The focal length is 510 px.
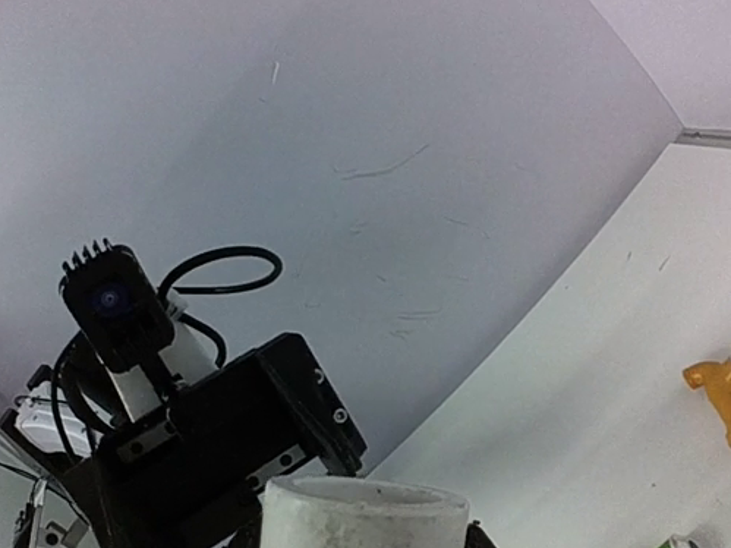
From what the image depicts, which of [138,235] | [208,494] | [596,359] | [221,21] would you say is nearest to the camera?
[208,494]

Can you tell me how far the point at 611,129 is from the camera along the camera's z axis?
0.64 metres

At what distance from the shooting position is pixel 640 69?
0.62m

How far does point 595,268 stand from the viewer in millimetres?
605

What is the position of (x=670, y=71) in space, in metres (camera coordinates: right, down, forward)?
(0.415, -0.281, 0.568)

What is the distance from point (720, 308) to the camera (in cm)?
39.6

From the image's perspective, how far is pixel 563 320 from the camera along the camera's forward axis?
0.59 m

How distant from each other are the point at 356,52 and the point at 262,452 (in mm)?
503

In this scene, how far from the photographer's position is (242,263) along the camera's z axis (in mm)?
627

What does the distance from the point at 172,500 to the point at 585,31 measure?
0.71 metres

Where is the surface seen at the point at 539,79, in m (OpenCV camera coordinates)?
(0.230, -0.258, 0.609)

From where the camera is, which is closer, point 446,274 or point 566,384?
point 566,384

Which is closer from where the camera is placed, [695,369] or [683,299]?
[695,369]

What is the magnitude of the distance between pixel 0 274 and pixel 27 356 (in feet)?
0.42

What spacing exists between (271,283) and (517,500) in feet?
1.29

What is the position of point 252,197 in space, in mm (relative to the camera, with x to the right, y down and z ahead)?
(-139, -95, 608)

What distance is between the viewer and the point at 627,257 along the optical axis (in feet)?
1.85

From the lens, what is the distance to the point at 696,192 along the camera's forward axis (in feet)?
1.70

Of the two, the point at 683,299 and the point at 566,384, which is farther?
the point at 566,384

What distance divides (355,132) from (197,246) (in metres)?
0.24

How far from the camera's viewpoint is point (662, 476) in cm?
33.7

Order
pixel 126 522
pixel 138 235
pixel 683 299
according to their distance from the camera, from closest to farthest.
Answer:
1. pixel 126 522
2. pixel 683 299
3. pixel 138 235

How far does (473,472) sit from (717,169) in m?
0.47
